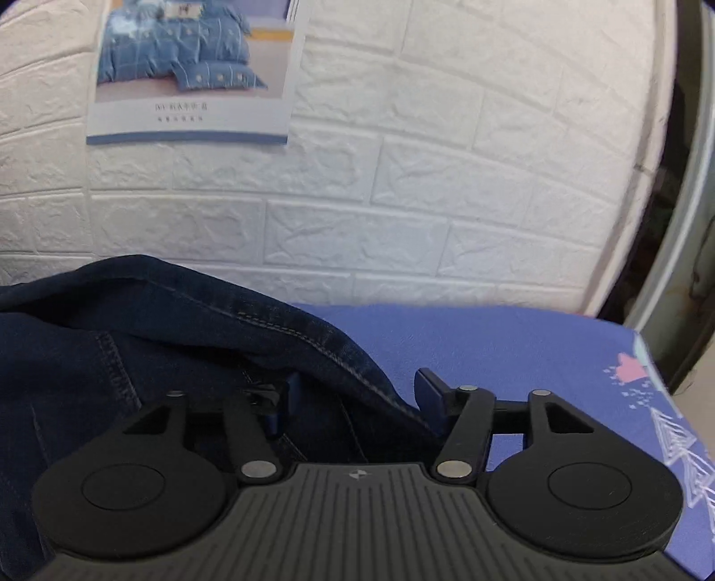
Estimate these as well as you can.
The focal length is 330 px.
What is the depth value of point (523, 37)? Give it in centimetres. Roughly is fine.
22 centimetres.

Estimate the camera's range to point (603, 67). Give it in centimetres. Roughly is fine.
24 centimetres.

How far is point (568, 495) from where the picture was taken? Give it in centimetres. Roughly is fine.
4 centimetres.

